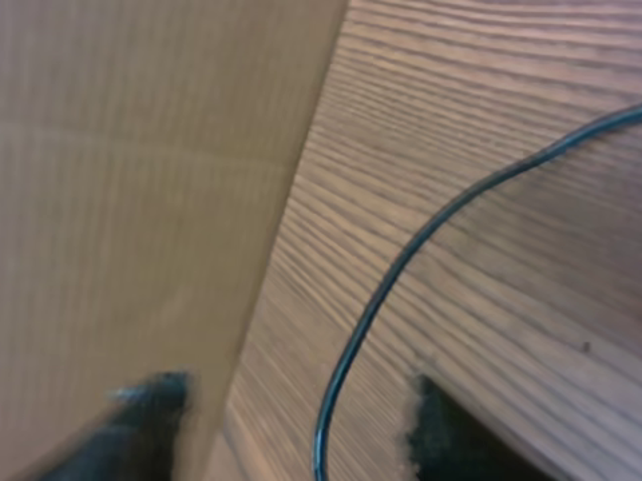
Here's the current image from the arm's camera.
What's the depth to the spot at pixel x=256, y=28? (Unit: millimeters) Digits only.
232
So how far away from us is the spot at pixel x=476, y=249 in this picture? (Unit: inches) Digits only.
7.8
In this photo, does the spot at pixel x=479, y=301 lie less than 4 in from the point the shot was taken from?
No
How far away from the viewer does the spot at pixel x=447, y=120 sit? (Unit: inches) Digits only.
8.2
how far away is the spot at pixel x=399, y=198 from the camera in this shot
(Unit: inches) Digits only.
9.0
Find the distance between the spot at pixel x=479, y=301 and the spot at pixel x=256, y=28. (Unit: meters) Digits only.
0.180
